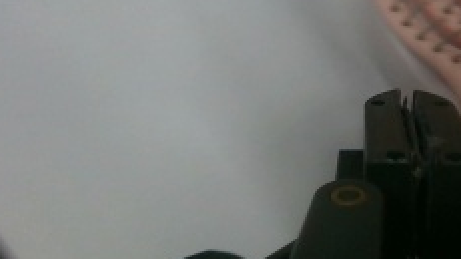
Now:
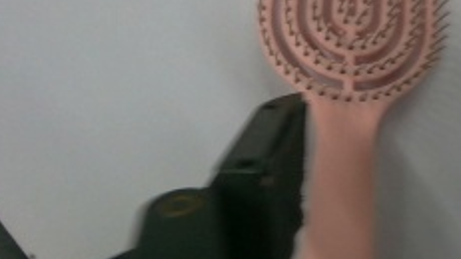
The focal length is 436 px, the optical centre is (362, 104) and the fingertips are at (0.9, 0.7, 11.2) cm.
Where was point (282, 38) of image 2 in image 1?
out of view
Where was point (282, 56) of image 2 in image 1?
[411, 14]
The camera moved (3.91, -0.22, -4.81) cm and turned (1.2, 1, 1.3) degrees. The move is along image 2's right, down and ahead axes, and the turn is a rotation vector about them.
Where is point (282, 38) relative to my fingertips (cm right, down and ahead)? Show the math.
Match in image 1: out of view, so can't triangulate
Depth ≈ 16.5 cm
Right of the camera = (x − centre x) × depth ÷ focal length = (282 − 362) × 16.5 ÷ 436 = -3.0 cm
Down from the camera = (y − centre y) × depth ÷ focal length = (38 − 104) × 16.5 ÷ 436 = -2.5 cm
From the fingertips = (right, down, depth) − fingertips = (-3.0, -2.5, 16.5) − (0.9, 0.7, 11.2) = (-3.9, -3.2, 5.3) cm
Would closing now pinch that exact spot? no
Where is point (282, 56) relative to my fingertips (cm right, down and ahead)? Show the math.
Match in image 1: (411, 14)
Lens distortion: small
Corrected for the turn = (411, 14) rotated by (-1.2, -1, -1.3) degrees = (401, 23)
Parallax in x = 401 − 282 = 119 px
Pixels from centre = 401 − 362 = 39 px
Depth = (focal length × move right − pixels from centre × move ahead) ÷ parallax = (436 × 3.91 − 39 × (-4.81)) ÷ 119 = (1704.76 − (-187.59)) ÷ 119 = 1892.35 ÷ 119 = 15.9 cm
Right of the camera = (x − centre x) × depth ÷ focal length = (282 − 362) × 15.9 ÷ 436 = -2.9 cm
Down from the camera = (y − centre y) × depth ÷ focal length = (56 − 104) × 15.9 ÷ 436 = -1.8 cm
From the fingertips = (right, down, depth) − fingertips = (-2.9, -1.8, 15.9) − (0.9, 0.7, 11.2) = (-3.8, -2.5, 4.7) cm
Would closing now pinch that exact spot? no
